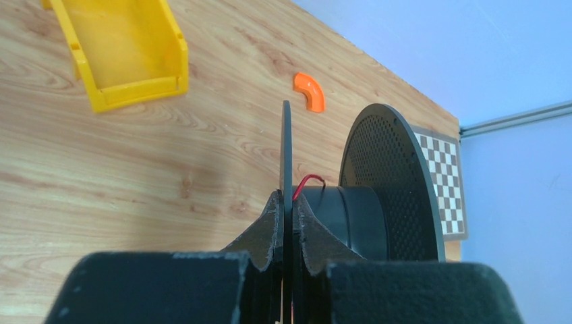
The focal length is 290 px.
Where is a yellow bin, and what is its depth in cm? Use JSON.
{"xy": [124, 35], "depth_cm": 39.7}
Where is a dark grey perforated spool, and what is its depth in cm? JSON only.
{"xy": [384, 165], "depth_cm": 17.0}
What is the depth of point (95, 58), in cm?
37.2
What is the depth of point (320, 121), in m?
0.584
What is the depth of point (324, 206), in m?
0.172
